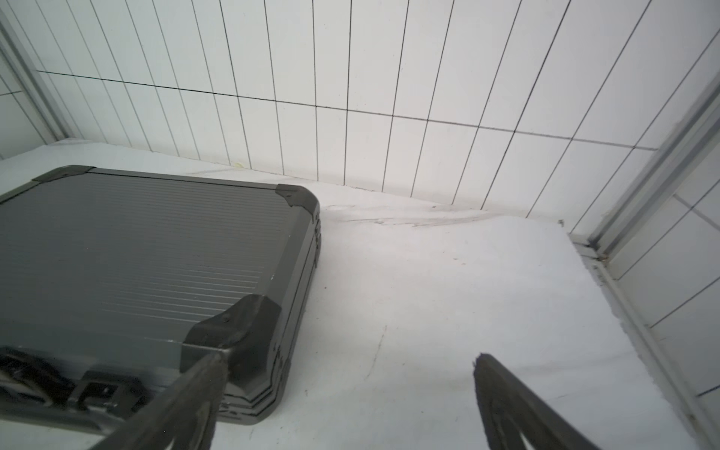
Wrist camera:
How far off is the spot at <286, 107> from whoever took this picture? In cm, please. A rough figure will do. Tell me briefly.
It's roughly 45 centimeters from the lens.
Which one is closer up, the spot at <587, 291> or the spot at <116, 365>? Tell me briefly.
The closer one is the spot at <116, 365>.
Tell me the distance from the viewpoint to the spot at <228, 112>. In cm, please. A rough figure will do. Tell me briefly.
48 centimeters.
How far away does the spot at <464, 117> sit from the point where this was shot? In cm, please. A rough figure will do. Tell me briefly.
About 39 centimeters from the camera.
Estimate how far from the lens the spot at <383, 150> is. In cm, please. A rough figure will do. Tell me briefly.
Somewhere near 45 centimeters.
